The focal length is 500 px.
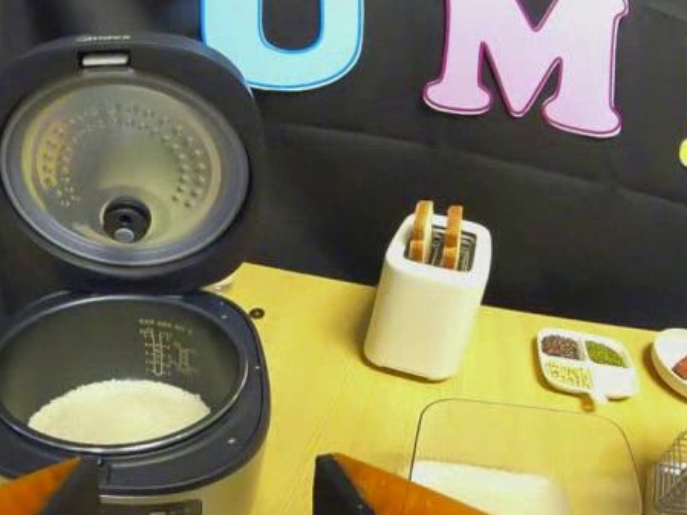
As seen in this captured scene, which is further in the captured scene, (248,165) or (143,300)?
(143,300)

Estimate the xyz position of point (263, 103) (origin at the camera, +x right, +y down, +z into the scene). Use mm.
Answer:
(-131, -313, 826)

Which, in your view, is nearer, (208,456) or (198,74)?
(208,456)

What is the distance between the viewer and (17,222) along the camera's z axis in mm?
354

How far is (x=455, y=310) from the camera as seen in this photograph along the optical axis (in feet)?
1.787

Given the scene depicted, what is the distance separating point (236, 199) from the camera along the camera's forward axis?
39.3cm

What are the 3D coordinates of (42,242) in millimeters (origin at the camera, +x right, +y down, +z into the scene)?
(-264, -14, 373)

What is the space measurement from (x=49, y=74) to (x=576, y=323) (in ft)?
2.826

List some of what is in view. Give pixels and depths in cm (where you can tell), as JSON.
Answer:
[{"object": "round rice cooker", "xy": [113, 446], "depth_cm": 25.1}, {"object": "boxy white toaster", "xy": [427, 309], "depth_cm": 54.6}, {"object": "wire chopstick holder", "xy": [683, 476]}]

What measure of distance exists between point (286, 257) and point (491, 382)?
0.479 m

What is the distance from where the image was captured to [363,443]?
1.584ft

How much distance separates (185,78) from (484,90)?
2.085 feet

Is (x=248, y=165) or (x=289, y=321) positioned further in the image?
(x=289, y=321)

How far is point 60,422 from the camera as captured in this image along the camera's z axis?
0.358m

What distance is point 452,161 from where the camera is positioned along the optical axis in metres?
0.838

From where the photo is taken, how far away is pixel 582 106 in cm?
77.3

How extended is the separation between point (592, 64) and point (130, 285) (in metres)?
0.852

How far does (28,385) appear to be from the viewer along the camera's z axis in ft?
1.121
